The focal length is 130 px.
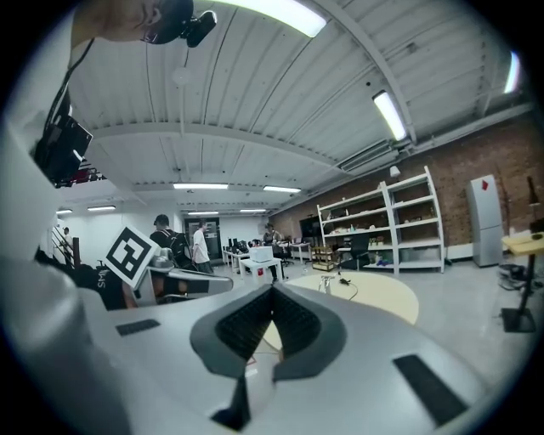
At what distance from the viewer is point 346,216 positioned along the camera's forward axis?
305.6 centimetres

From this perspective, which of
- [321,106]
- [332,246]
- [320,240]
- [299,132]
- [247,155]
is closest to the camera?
[321,106]

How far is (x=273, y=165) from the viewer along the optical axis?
2901 millimetres

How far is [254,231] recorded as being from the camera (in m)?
5.455

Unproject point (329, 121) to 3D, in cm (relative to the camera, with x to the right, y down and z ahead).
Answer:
(89.6, -157.4, 166.7)

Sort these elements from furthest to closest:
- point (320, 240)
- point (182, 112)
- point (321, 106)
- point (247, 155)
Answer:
point (320, 240)
point (247, 155)
point (321, 106)
point (182, 112)

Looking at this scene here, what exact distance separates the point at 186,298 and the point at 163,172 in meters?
3.382

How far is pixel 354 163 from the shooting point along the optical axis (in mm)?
2593

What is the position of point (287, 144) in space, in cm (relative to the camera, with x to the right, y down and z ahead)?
(26.3, -138.6, 216.0)

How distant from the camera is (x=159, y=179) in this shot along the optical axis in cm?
248.1

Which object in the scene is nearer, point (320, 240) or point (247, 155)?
point (247, 155)

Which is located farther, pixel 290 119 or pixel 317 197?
pixel 317 197

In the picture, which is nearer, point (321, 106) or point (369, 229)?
point (321, 106)

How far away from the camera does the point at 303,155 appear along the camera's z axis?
2328 mm

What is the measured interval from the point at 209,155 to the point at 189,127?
83.1cm

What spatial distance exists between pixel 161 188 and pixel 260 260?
314.5 cm

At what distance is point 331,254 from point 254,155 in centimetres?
329.6

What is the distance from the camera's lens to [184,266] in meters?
1.367

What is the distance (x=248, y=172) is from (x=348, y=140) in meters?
2.349

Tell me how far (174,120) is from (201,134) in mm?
444

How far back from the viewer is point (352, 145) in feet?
7.521

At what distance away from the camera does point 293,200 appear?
17.435 feet

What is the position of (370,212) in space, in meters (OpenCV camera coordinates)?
(2.190, -0.143, 2.505)
